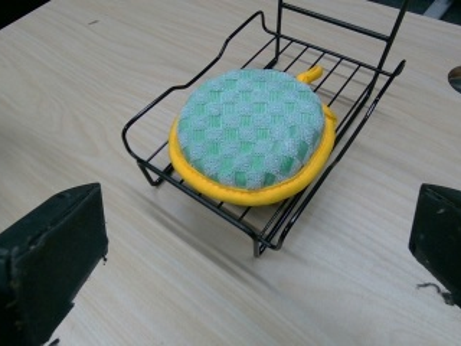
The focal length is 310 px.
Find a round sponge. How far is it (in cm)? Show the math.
Pixel: (252, 131)
Opposite edges: (188, 99), (314, 174)
Size in the image = √((314 - 188)² + (174 - 99)²) = 147 px
Actual size ≈ 10.5 cm
Depth = focal length · actual size / size in the image = 310 · 10.5 / 147 = 22.1 cm
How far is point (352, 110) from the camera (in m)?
0.296
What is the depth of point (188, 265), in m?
0.230
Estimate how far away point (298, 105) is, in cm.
21.6
